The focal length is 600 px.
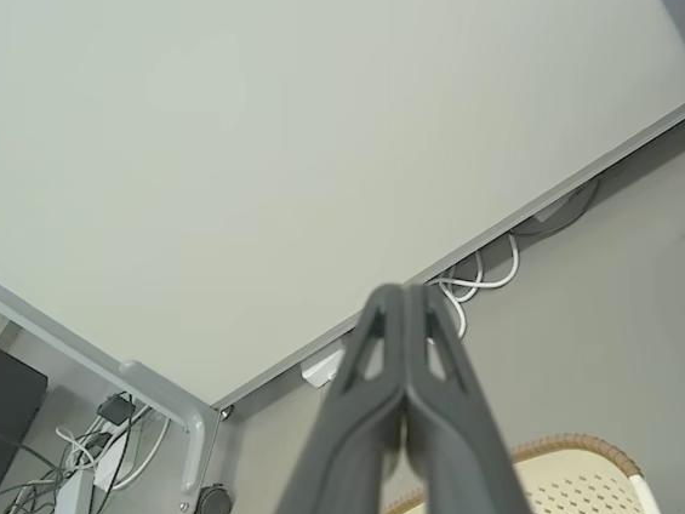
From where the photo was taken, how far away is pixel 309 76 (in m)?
0.72

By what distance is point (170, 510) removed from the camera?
3.620 feet

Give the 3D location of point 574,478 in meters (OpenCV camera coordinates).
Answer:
(0.189, 0.182, 0.461)

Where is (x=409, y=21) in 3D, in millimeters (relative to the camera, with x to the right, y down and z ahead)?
(76, -268, 673)

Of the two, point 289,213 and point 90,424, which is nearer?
point 289,213

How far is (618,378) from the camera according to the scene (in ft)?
2.05

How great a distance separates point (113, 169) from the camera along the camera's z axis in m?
0.80

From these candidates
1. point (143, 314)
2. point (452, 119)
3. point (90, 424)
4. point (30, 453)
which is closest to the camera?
point (452, 119)

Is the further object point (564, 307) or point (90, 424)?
point (90, 424)

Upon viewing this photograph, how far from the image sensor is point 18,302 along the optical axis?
94.2 centimetres

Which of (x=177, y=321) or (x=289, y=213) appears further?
(x=177, y=321)

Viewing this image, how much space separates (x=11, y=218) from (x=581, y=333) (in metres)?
0.77

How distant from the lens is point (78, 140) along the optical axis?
78.1 cm

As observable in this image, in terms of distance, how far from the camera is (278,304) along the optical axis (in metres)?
0.93

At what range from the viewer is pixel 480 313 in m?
0.85

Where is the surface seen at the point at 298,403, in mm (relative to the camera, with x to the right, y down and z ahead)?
(-75, 255, 1042)

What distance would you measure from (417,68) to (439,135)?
0.297 feet

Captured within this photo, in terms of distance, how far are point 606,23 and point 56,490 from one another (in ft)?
5.11

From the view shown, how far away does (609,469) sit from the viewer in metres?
0.42

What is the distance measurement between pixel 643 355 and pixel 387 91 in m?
0.43

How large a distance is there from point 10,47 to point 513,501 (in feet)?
2.65

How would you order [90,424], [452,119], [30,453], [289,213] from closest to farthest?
[452,119], [289,213], [90,424], [30,453]

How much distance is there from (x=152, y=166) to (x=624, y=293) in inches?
24.38
